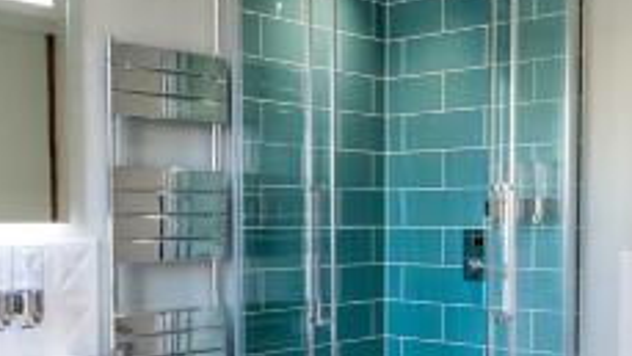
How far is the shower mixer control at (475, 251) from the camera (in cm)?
361.1
